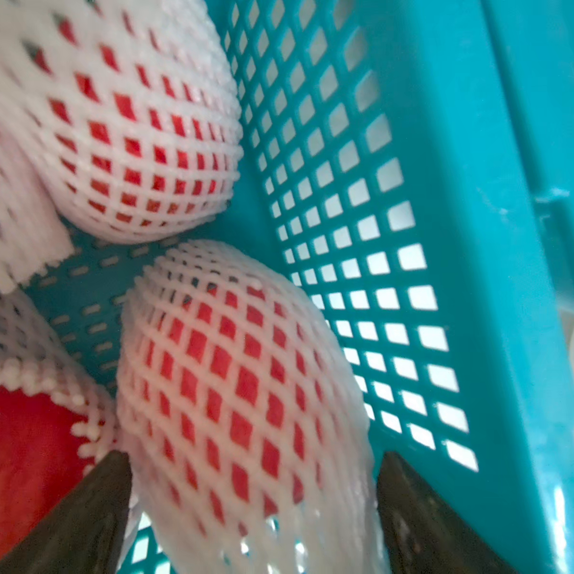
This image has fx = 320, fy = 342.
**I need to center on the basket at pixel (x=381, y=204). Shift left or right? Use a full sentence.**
In the photo, the basket at pixel (x=381, y=204) is found to the right of the gripper.

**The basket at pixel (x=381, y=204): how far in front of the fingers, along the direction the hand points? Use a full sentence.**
Looking down the gripper's axis, the fingertips are behind the basket at pixel (x=381, y=204) by 29 millimeters.

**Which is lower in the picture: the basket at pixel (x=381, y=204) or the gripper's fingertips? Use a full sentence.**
The gripper's fingertips are lower in the picture.

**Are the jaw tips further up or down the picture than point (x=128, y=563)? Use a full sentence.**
The jaw tips are further up in the picture.

